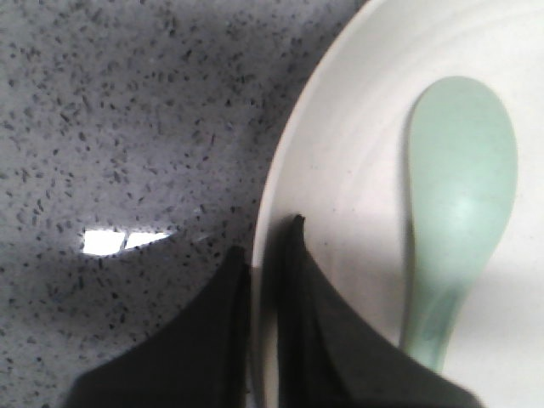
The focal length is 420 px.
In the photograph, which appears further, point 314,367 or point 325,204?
point 325,204

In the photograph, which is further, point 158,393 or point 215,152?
point 215,152

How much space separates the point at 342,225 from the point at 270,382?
56 millimetres

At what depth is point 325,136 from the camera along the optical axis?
0.135m

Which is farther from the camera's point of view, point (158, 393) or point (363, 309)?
point (363, 309)

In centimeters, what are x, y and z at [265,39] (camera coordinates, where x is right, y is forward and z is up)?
(-0.2, 13.9, 4.8)

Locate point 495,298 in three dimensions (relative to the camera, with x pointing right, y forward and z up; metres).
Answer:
(0.081, 0.153, -0.041)

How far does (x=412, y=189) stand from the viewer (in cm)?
14.8

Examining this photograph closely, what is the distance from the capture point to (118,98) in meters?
0.135

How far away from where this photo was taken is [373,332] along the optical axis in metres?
0.079

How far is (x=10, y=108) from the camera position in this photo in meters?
0.132

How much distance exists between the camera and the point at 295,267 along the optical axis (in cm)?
10.4

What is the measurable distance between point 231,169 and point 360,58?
0.177 feet

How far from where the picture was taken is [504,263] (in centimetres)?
15.2

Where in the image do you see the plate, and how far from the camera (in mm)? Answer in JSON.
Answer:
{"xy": [357, 153], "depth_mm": 144}

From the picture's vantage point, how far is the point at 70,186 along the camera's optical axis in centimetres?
13.4

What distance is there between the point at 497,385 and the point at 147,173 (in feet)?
0.477

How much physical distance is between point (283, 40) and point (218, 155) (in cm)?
4.4
